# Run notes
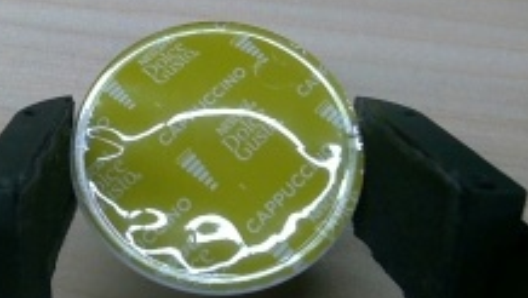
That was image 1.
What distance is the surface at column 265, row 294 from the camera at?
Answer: 12.3cm
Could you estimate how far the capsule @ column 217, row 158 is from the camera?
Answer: 8.3cm
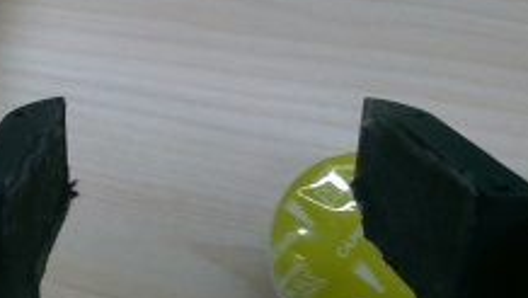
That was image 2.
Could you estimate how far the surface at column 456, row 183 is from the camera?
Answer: 7.4cm
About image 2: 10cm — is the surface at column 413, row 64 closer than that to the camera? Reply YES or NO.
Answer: NO
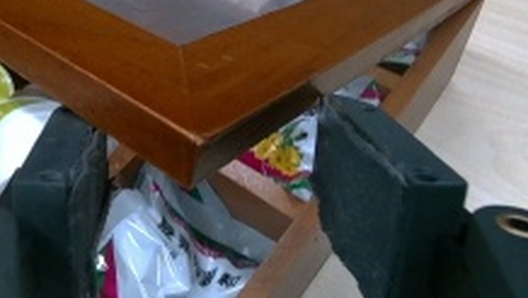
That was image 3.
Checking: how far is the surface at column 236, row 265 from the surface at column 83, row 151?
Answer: 11.3cm
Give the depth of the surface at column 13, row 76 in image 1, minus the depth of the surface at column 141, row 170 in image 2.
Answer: -4.5cm
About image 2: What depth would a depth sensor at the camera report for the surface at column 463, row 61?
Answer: 20.6cm
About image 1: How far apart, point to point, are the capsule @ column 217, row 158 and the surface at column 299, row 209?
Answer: 1.5cm
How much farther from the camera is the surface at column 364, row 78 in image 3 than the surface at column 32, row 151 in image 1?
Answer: 12.5cm
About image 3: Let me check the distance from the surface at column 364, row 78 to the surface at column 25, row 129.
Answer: 12.2cm
